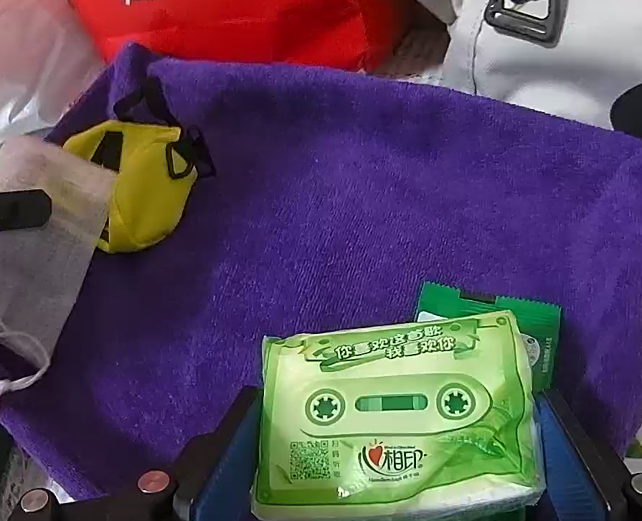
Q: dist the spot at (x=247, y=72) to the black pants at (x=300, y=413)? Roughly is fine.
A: not in the image
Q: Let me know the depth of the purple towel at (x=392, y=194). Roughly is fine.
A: 195 mm
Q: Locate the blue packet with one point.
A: no blue packet visible
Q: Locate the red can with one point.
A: red can not found
